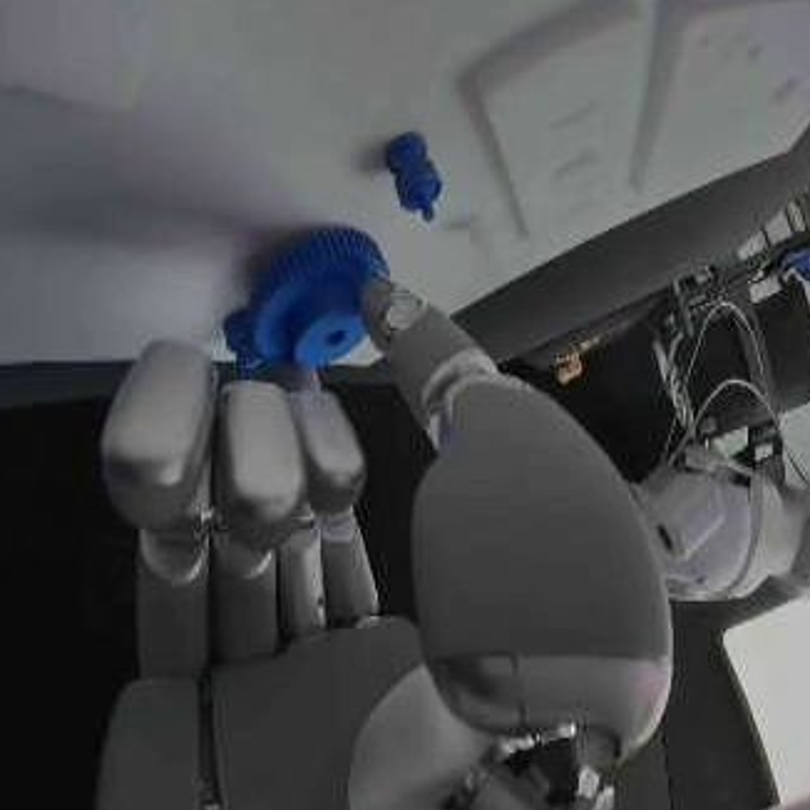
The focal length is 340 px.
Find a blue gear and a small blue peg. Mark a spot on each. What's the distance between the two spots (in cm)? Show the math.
Blue gear: at (304, 304), depth ≈ 11.8 cm
Small blue peg: at (408, 157), depth ≈ 8.3 cm
Gap in the image plane ≈ 4.4 cm
Depth gap = 11.8 − 8.3 = 3.5 cm
Straight-line distance = √(gap in the image plane² + depth gap²) = √(4.4² + 3.5²) = 5.6 cm
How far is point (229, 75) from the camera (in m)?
0.05
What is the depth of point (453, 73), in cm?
6.6
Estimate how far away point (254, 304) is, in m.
0.12
